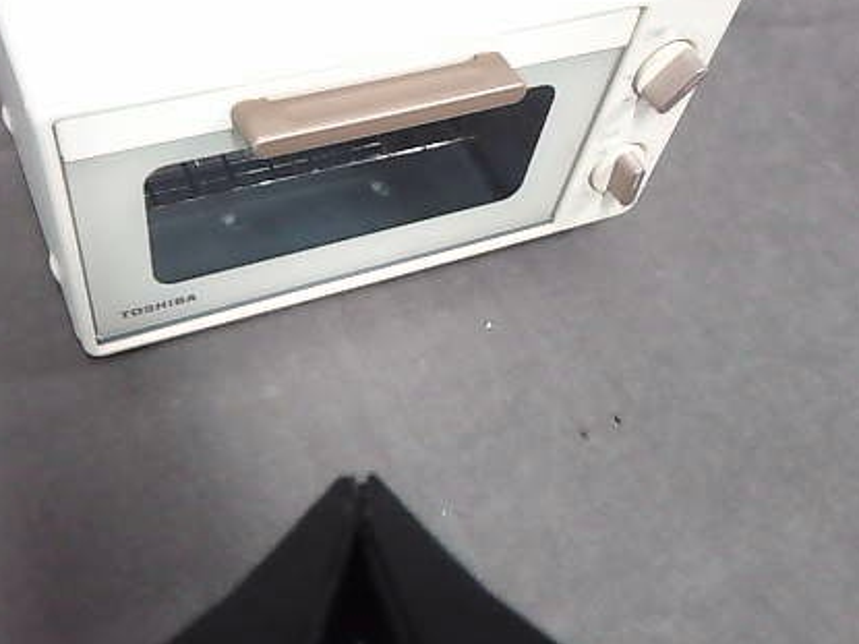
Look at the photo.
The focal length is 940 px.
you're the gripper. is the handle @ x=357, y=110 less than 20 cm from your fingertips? No.
